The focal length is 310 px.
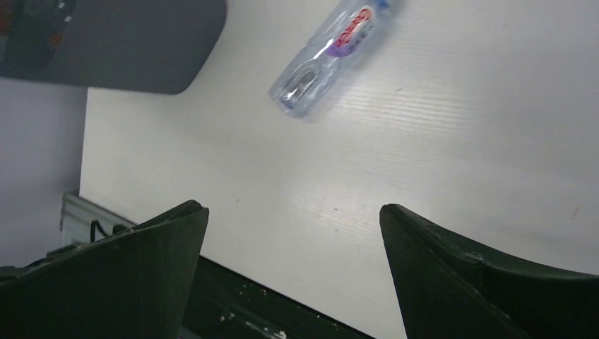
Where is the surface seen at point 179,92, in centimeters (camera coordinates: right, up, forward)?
(-19.6, 12.5, 50.3)

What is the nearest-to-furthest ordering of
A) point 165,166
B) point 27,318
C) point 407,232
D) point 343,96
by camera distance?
1. point 27,318
2. point 407,232
3. point 343,96
4. point 165,166

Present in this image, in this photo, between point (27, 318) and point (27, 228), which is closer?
point (27, 318)

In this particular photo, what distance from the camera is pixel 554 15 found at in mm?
285

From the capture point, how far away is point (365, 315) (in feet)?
1.262

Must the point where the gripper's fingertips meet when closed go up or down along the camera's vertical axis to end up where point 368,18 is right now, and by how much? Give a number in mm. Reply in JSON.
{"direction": "up", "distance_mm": 174}

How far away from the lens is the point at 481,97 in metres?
0.315

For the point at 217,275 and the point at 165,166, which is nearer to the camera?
the point at 217,275

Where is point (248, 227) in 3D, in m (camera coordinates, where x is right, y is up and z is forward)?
(-0.072, -0.089, 0.459)

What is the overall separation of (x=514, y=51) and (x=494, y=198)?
0.149m

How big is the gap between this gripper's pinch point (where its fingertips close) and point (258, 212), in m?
0.309

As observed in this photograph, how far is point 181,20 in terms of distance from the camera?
394 millimetres

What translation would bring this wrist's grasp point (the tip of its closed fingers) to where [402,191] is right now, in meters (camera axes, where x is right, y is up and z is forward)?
(0.126, -0.009, 0.207)

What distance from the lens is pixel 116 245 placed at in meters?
0.087

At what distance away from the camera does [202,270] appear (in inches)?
19.88

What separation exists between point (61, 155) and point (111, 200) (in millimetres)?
168

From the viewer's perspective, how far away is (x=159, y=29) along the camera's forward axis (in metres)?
0.378

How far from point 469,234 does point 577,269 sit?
94 mm

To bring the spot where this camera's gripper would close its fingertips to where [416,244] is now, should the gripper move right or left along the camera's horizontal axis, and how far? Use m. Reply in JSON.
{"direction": "right", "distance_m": 0.043}

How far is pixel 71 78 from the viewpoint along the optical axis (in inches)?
13.42

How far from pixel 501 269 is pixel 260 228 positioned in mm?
402

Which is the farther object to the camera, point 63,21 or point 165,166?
point 165,166

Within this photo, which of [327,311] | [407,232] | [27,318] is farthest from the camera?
[327,311]

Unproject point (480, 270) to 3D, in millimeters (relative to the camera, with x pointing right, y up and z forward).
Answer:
(42, -23, 69)

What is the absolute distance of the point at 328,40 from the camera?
33.2 cm

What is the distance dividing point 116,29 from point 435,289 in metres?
0.396

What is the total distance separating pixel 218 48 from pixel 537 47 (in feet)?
1.314
